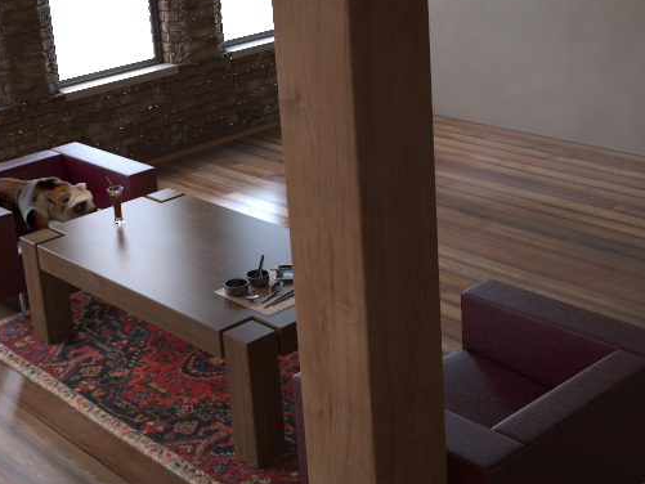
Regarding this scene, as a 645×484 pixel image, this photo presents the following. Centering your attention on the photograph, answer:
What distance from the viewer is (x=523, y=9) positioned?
26.7 ft

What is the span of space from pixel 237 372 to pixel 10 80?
3.77 meters

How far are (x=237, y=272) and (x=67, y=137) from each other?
3.27 meters

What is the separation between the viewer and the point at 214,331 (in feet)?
14.6

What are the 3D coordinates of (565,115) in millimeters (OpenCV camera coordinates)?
(1734, -908, 8167)

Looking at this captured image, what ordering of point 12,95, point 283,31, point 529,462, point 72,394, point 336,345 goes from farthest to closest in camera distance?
point 12,95
point 72,394
point 529,462
point 336,345
point 283,31

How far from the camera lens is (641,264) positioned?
614 centimetres

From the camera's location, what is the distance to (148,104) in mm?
8188

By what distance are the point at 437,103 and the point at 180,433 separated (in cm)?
490

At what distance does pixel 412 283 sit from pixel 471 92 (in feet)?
19.1

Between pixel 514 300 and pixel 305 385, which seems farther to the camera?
pixel 514 300

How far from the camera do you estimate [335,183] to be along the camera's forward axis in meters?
2.97

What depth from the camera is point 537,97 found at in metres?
8.30

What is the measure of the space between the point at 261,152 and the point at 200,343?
402 centimetres

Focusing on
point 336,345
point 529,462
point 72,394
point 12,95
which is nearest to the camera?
point 336,345

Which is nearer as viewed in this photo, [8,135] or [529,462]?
[529,462]

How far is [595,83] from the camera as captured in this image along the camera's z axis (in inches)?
311

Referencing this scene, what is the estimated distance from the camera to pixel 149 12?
8212mm

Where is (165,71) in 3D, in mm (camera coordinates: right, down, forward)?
(-1146, -1242, 8211)

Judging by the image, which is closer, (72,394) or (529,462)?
(529,462)

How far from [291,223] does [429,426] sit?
0.72 m

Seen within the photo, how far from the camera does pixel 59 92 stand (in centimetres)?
775

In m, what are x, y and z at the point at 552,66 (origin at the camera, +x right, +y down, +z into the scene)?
(1.64, -1.25, 8.12)
